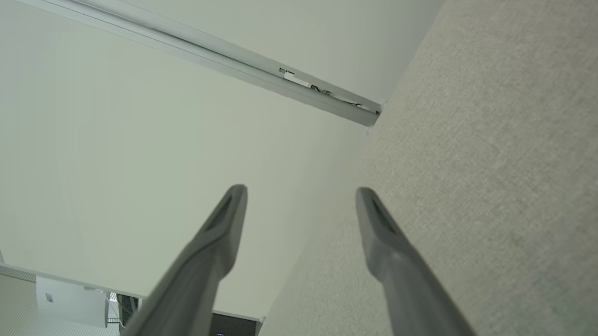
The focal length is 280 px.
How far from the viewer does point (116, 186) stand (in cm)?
82.1

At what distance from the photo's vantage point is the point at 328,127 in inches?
27.91

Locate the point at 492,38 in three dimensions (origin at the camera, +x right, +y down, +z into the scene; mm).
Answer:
(151, -101, 212)

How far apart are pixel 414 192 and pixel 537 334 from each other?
13.2cm

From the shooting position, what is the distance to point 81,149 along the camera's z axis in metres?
0.755

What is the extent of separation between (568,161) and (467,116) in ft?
0.281

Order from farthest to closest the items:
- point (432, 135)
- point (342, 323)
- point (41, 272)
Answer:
point (41, 272), point (342, 323), point (432, 135)

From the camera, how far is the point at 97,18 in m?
0.578

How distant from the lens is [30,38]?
1.987ft

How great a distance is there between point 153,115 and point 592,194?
77.7cm

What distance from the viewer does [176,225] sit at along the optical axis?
0.900 metres

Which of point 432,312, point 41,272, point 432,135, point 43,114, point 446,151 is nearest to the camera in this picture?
point 432,312

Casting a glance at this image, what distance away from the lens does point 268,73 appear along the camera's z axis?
644 mm

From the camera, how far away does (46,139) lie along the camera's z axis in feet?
2.429

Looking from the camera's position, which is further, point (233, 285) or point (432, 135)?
point (233, 285)

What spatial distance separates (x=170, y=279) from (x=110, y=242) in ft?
3.621

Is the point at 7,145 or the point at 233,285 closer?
the point at 7,145

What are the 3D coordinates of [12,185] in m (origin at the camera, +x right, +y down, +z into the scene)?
(-0.875, 0.053, 0.827)

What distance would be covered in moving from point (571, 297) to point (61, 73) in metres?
0.905

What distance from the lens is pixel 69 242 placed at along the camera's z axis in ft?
3.134

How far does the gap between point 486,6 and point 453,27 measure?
0.040 meters

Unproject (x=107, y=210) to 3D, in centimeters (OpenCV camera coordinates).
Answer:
(-60.4, 13.5, 87.4)

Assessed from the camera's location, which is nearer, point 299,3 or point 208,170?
point 299,3
